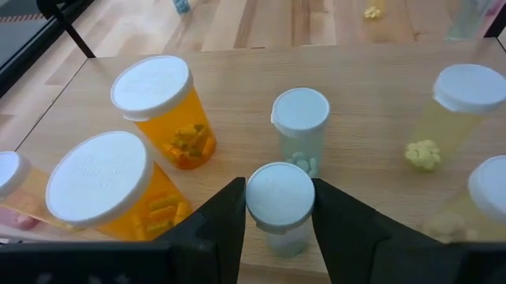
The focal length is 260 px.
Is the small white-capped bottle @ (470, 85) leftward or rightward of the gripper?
right
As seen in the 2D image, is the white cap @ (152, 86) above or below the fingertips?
above
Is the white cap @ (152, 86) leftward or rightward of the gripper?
left
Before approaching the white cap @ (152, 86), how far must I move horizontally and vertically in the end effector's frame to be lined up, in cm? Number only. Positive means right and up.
-7, 4
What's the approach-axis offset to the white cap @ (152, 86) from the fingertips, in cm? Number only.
4
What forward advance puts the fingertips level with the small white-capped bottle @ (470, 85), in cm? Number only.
2
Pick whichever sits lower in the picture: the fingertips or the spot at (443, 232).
the spot at (443, 232)
